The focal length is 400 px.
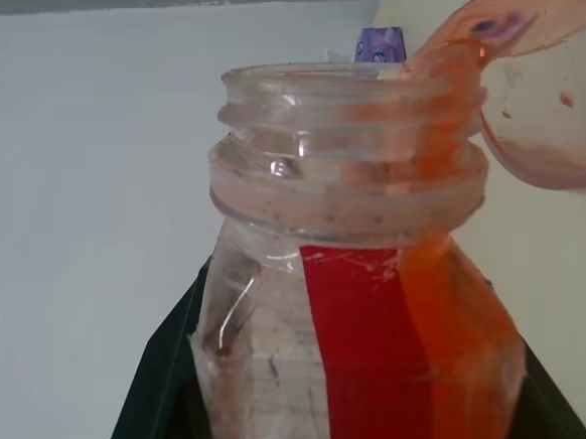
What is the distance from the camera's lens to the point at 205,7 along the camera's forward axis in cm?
77.8

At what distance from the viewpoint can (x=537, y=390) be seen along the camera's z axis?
69 mm

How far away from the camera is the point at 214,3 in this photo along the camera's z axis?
77.8 cm

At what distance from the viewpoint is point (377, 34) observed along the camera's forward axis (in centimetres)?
60.7

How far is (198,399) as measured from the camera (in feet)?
0.208

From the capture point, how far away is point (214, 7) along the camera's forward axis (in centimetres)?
78.0

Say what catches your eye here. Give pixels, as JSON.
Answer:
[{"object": "bottle", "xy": [358, 308]}]

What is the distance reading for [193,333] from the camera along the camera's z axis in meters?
0.068
